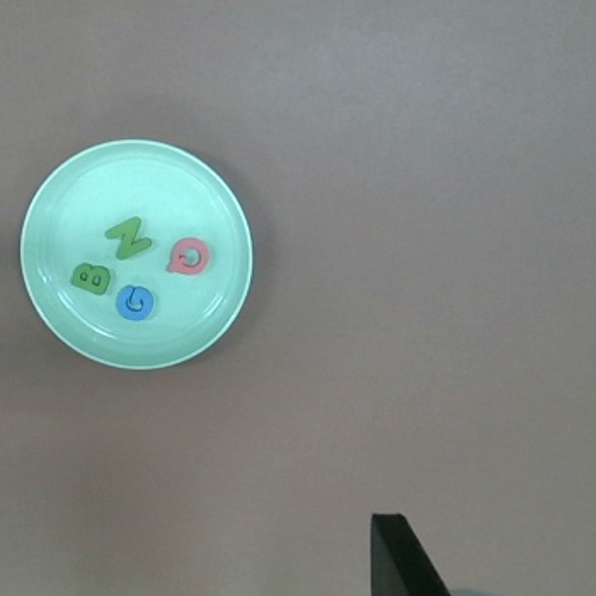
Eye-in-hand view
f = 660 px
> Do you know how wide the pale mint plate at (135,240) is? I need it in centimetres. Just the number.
19.7
